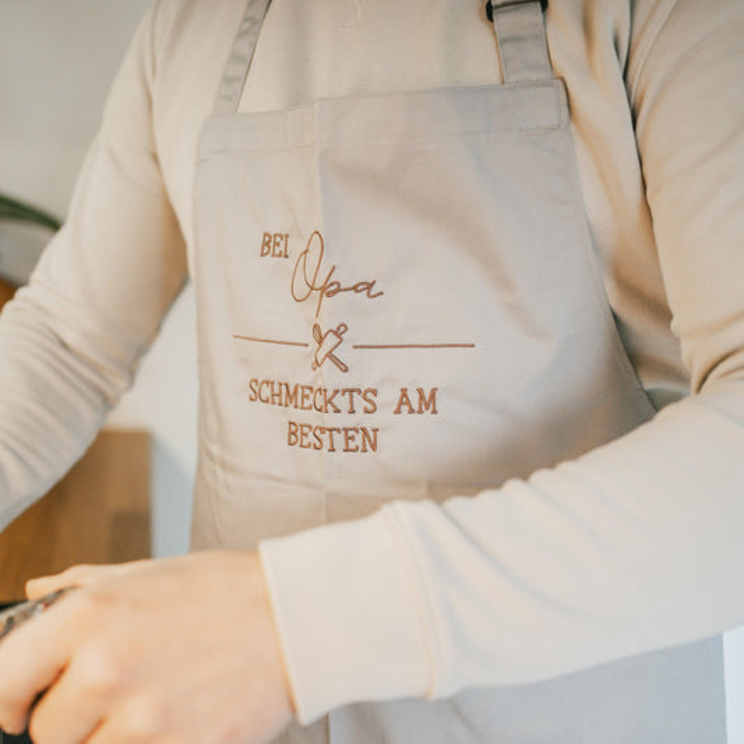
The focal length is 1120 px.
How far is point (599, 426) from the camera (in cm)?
73.5
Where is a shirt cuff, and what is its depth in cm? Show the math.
Location: (348, 614)
Endpoints: (325, 525), (367, 698)
Size in pixels = √((367 − 325)² + (698 − 525)²) = 178 px
Physical size ≈ 8.3 cm
Depth = focal length × physical size / size in pixels = 1120 × 8.3 / 178 = 52.2 cm
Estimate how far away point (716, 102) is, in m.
0.619
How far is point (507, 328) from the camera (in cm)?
71.5
